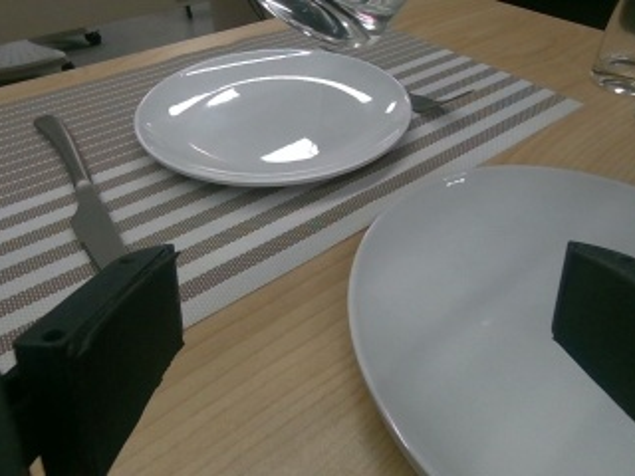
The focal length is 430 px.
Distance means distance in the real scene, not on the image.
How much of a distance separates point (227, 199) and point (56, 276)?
0.101 m

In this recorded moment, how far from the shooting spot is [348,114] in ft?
1.097

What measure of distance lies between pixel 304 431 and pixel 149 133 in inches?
8.84

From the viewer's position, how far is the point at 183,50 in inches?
17.34

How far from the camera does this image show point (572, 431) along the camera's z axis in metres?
0.163

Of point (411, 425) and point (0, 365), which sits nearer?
point (411, 425)

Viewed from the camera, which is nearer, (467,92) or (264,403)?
(264,403)

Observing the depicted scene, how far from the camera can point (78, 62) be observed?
1.826 meters

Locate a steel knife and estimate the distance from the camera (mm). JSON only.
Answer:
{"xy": [86, 205], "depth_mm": 257}

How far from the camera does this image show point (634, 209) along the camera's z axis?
228 mm

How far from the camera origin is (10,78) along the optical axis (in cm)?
160.0

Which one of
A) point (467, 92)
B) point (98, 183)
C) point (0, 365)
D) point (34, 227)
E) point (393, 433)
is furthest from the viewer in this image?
point (467, 92)

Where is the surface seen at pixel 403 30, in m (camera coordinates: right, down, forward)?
(0.096, -0.231, 0.475)

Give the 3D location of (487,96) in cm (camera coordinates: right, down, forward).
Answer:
(14.4, -12.1, 36.3)

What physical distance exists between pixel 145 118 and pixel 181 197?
8.2cm

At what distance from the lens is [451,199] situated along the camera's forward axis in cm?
23.9

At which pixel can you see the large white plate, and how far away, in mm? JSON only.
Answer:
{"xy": [518, 328], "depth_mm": 198}

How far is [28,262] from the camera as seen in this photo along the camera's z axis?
9.14 inches

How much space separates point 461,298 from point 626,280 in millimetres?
134
